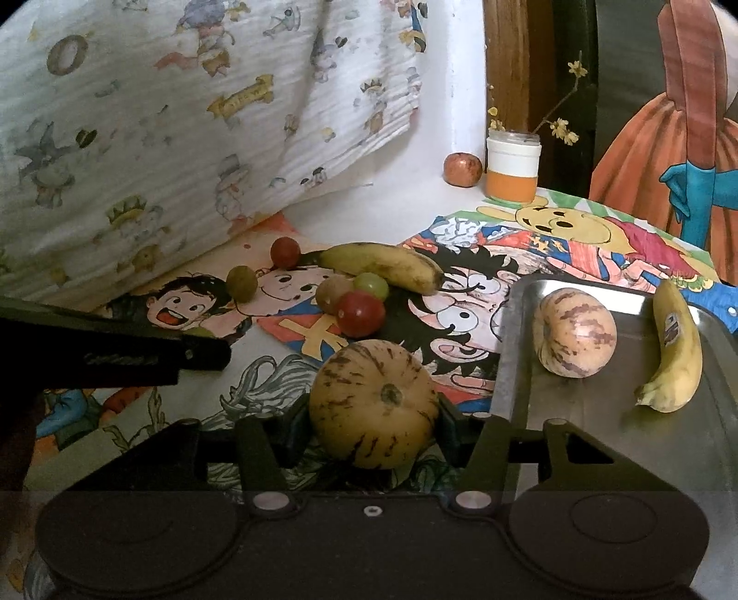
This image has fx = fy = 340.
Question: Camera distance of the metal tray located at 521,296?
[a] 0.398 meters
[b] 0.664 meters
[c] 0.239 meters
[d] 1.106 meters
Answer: c

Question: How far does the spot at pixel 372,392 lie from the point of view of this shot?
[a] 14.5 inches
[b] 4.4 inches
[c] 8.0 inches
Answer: b

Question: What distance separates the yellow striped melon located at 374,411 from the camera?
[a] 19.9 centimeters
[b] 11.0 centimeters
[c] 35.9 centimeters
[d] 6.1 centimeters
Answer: b

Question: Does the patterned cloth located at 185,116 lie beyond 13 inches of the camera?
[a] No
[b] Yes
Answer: a

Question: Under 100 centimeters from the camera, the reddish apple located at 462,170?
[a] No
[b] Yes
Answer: b

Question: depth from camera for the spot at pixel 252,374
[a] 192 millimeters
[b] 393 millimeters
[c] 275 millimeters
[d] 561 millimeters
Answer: a

